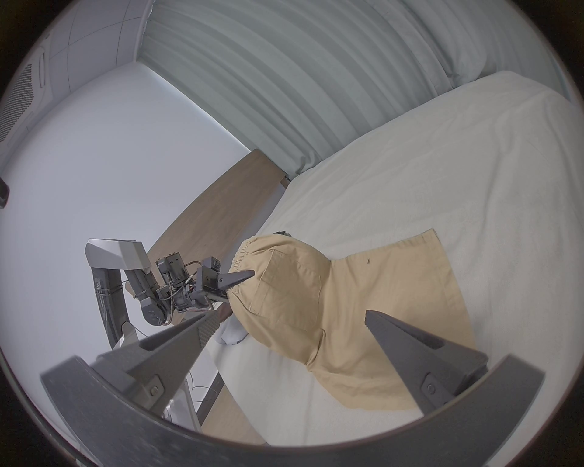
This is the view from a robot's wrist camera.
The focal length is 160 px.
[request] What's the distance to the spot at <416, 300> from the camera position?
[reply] It's 18.0 centimeters away.
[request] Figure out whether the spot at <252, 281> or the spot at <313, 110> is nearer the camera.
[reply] The spot at <252, 281> is the nearer one.
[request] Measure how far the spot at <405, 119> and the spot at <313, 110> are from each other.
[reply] 63.5 centimeters
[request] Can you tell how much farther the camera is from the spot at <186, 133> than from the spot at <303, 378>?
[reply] That's about 82.2 centimeters.
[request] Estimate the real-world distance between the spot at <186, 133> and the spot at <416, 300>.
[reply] Estimated: 167.8 centimeters.
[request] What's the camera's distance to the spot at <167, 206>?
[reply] It's roughly 88.5 centimeters from the lens.
